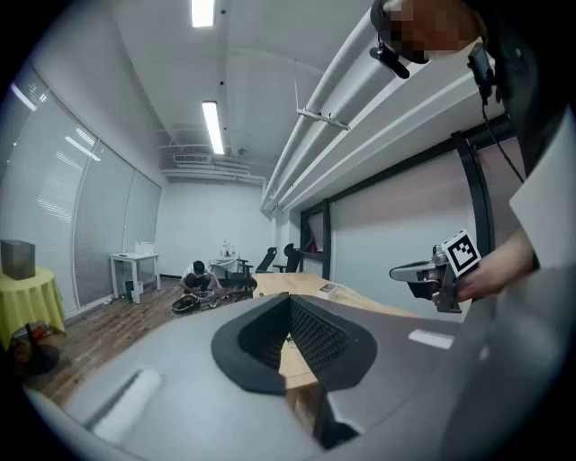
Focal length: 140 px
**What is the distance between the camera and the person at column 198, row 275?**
215.2cm

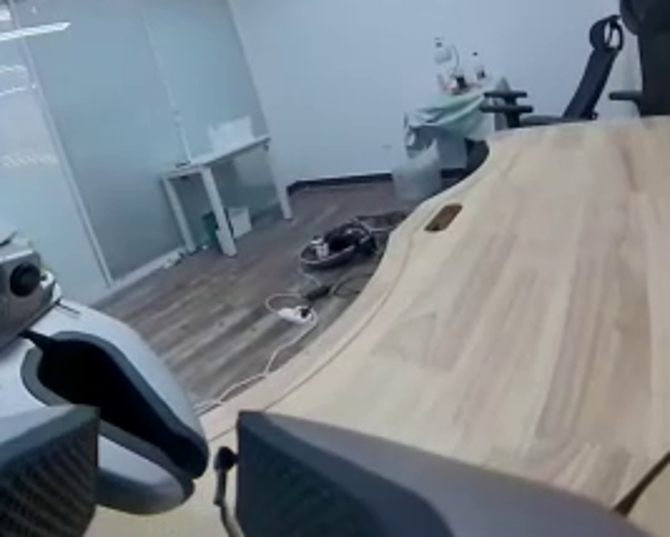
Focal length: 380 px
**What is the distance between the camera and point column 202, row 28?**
310.4cm

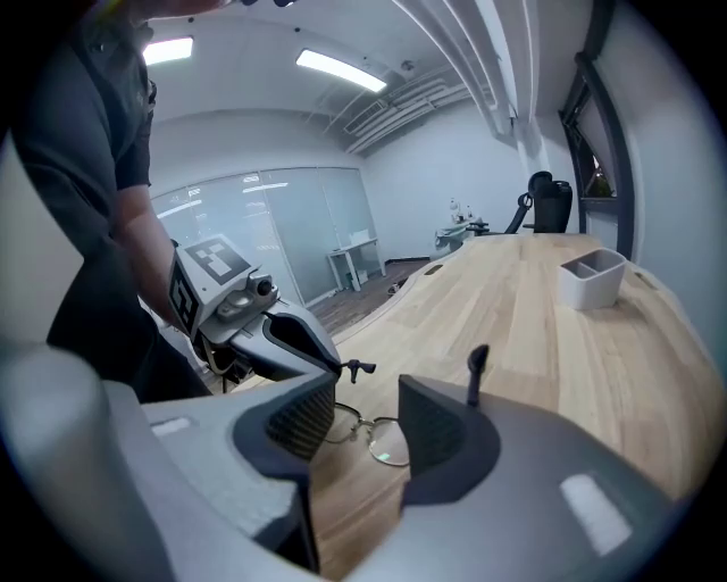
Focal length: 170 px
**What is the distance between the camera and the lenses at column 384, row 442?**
14.4cm

